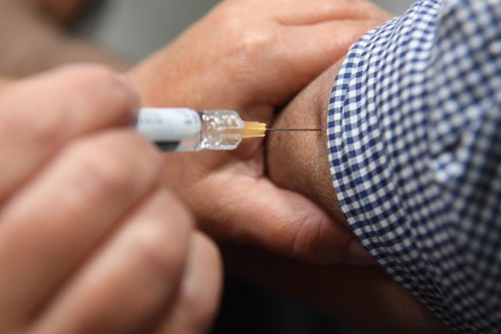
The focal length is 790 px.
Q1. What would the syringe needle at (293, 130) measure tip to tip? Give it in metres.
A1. 0.014 metres

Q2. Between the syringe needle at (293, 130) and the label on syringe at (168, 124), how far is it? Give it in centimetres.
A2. 4.0 centimetres

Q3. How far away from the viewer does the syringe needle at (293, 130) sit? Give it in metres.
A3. 0.195 metres

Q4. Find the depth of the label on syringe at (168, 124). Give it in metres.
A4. 0.166 metres

